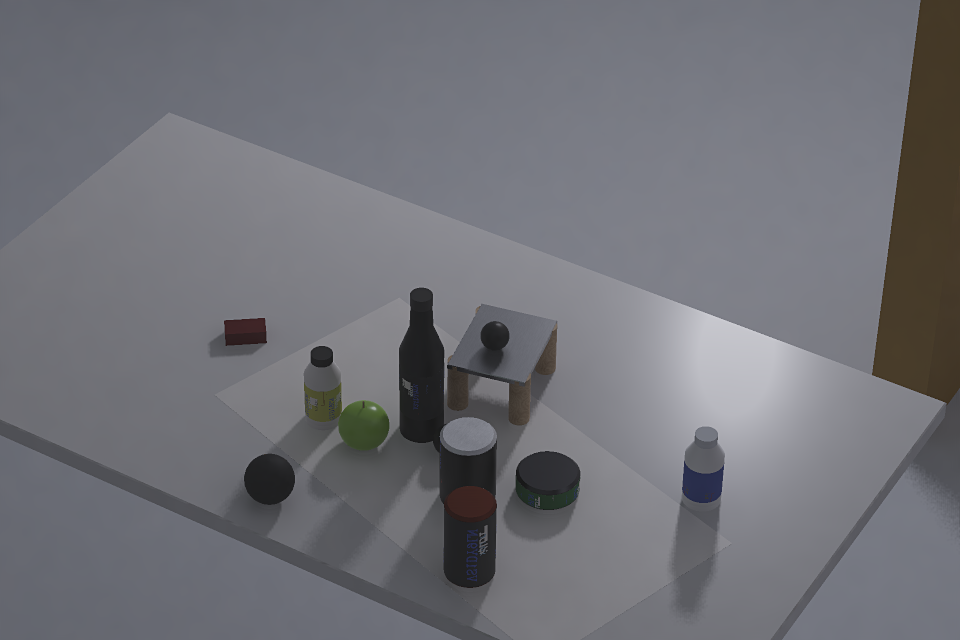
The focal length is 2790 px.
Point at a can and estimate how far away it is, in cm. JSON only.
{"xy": [547, 480], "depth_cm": 364.7}
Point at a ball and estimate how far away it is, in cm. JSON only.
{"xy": [269, 479], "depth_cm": 361.2}
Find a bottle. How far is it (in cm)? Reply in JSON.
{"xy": [322, 390], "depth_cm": 372.8}
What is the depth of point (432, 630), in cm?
454.7
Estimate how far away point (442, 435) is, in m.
3.60
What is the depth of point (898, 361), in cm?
483.4
